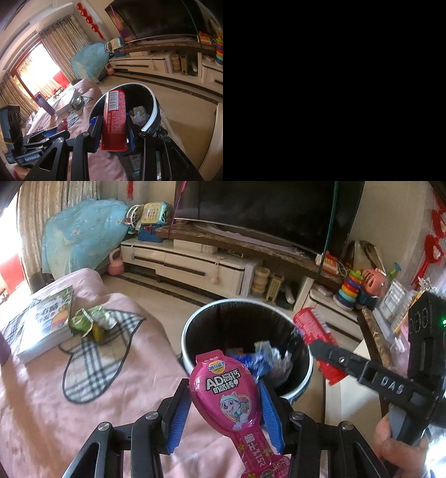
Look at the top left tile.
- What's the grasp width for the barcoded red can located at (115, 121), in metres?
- 0.028 m
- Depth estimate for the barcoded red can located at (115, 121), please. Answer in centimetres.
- 9.9 cm
